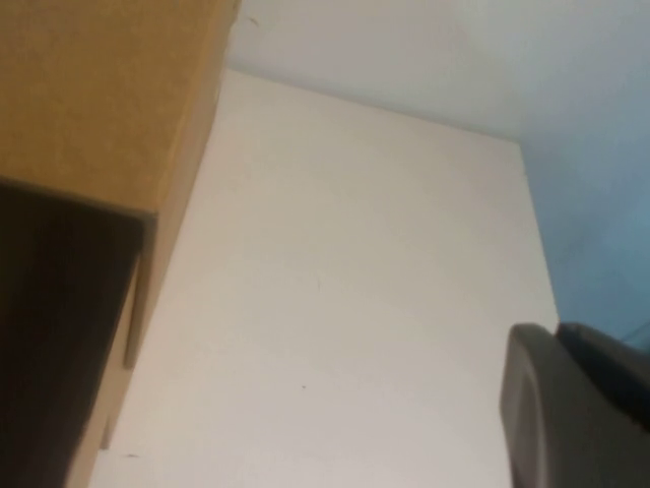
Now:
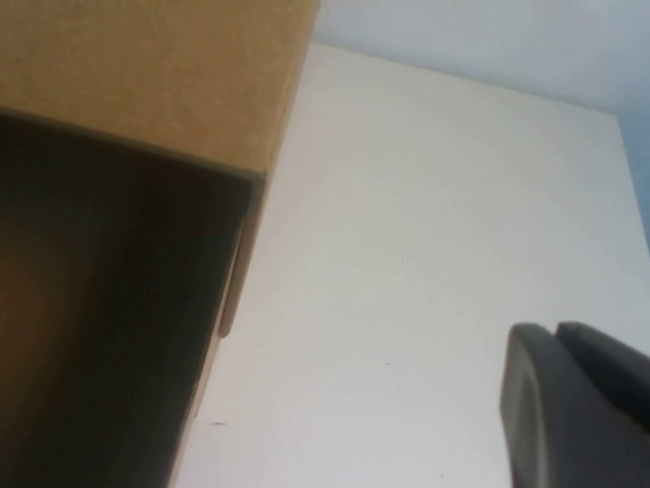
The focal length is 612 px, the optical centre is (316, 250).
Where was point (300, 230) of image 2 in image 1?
[216, 257]
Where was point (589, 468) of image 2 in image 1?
on the gripper
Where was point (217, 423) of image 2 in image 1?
[129, 455]
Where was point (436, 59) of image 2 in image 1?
[351, 90]
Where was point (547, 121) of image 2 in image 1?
[456, 150]
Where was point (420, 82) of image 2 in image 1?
[336, 112]
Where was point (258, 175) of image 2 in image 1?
[150, 215]
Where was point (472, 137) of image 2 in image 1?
[386, 165]
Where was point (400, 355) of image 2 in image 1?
[315, 378]
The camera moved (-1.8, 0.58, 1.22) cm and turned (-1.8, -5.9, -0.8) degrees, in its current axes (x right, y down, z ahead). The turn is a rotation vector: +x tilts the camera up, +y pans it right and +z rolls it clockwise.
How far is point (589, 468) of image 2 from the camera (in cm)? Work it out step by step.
Match in image 1: it moves with the camera, so can't triangulate
Depth by eye ~ 6.3 cm
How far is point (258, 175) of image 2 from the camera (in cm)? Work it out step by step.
Match in image 1: (150, 215)
Lens distortion: small
Without the rotation = (150, 215) rotated by (1.8, 5.9, 0.8) degrees = (216, 195)
Shift in x = 216 - 258 = -42 px
Pixels from centre = 216 - 316 = -100 px
Depth = (focal length * move right - pixels from centre * move ahead) / shift = (612 * (-1.8) - (-100) * 1.22) / (-42) = (-1101.6 - (-122)) / (-42) = -979.6 / (-42) = 23.3 cm
